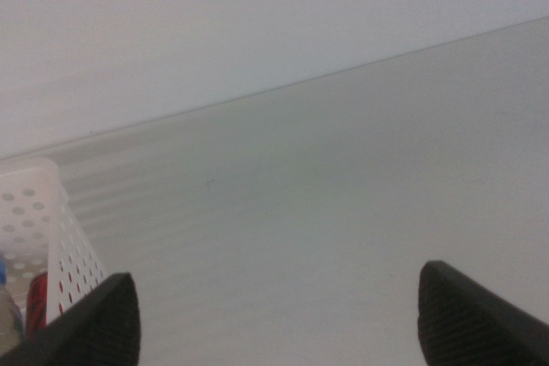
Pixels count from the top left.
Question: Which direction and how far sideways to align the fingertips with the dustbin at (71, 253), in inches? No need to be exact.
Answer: left 6 inches

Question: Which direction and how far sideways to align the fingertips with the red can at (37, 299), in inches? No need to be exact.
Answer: left 7 inches

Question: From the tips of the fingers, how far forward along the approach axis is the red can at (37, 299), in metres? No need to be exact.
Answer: 0.20 metres

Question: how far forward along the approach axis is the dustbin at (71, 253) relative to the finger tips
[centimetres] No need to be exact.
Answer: 18 centimetres

